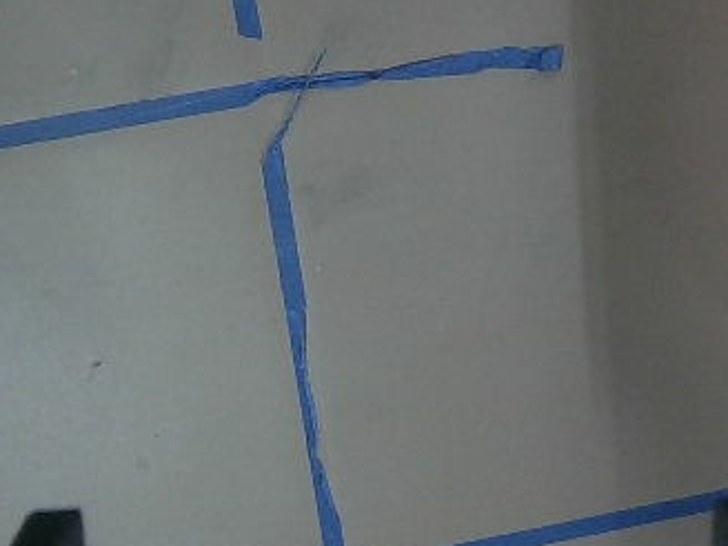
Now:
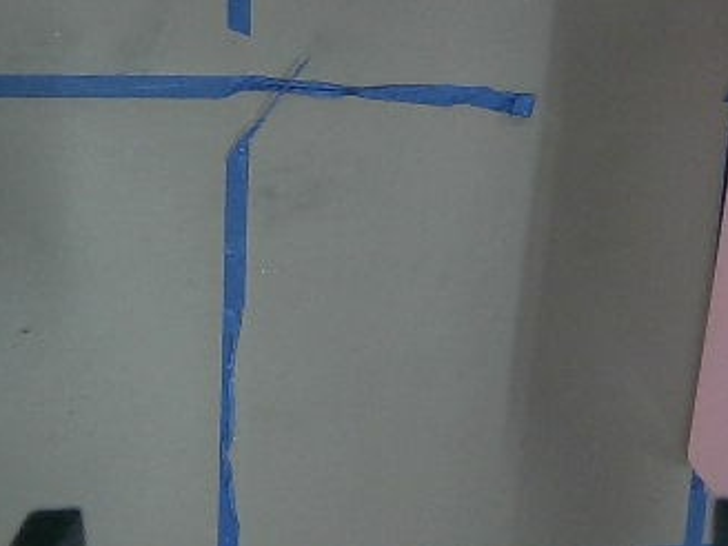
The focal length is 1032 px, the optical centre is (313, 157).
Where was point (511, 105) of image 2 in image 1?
[539, 60]
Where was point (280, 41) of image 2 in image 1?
[293, 38]
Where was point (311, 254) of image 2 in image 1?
[363, 243]
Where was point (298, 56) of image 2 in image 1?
[314, 50]
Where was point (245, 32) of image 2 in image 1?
[257, 36]
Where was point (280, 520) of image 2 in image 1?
[380, 509]
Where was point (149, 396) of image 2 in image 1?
[229, 407]
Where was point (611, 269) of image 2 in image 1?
[672, 208]
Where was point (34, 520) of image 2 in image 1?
on the gripper
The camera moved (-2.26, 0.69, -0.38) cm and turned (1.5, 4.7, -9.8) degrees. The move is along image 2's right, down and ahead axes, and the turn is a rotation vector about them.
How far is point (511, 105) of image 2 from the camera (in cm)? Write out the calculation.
Match in image 1: (539, 60)
Lens distortion: small
With the camera's turn undone = (539, 60) rotated by (-1.5, -4.7, 9.8) degrees = (462, 120)
Disparity in x = 462 - 511 = -49 px
Pixels from centre = 462 - 313 = 149 px
Depth = (focal length * move right - pixels from centre * move ahead) / disparity = (1032 * (-2.26) - 149 * (-0.38)) / (-49) = (-2332.32 - (-56.62)) / (-49) = -2275.7 / (-49) = 46.4 cm
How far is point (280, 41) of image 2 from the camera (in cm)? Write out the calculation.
Match in image 1: (293, 38)
Lens distortion: small
With the camera's turn undone = (293, 38) rotated by (-1.5, -4.7, 9.8) degrees = (227, 56)
Disparity in x = 227 - 280 = -53 px
Pixels from centre = 227 - 313 = -86 px
Depth = (focal length * move right - pixels from centre * move ahead) / disparity = (1032 * (-2.26) - (-86) * (-0.38)) / (-53) = (-2332.32 - 32.68) / (-53) = -2365 / (-53) = 44.6 cm
